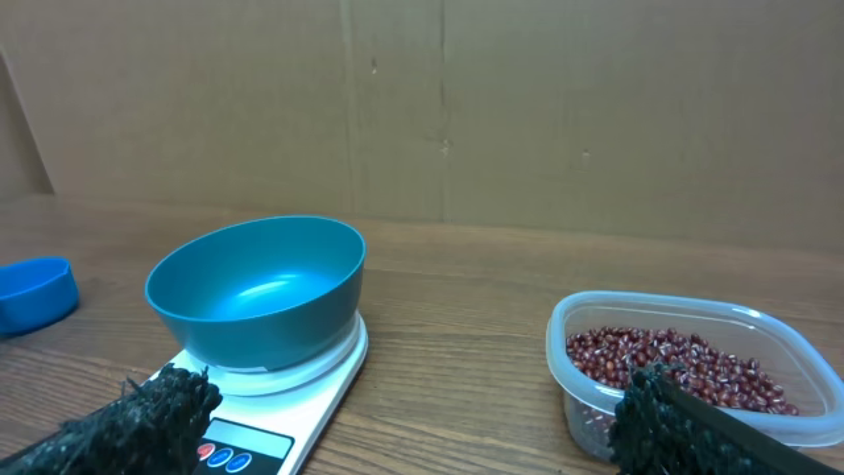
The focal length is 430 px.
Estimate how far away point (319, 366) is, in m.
0.321
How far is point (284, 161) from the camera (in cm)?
69.2
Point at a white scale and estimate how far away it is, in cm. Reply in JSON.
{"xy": [271, 417], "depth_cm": 29.8}
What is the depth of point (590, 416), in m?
0.256
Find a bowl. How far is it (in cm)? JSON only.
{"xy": [253, 290], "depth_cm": 40.6}
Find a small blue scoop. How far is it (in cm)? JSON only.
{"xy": [40, 292], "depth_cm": 43.1}
